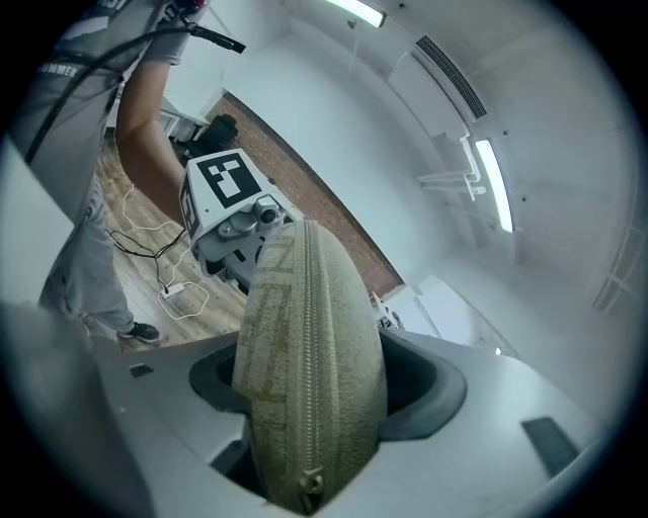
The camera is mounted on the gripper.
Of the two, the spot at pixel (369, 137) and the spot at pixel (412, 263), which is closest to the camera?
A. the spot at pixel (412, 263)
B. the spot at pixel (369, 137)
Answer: B
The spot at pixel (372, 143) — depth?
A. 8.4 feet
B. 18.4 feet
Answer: A
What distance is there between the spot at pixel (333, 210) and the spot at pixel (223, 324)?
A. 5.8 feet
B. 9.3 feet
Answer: B
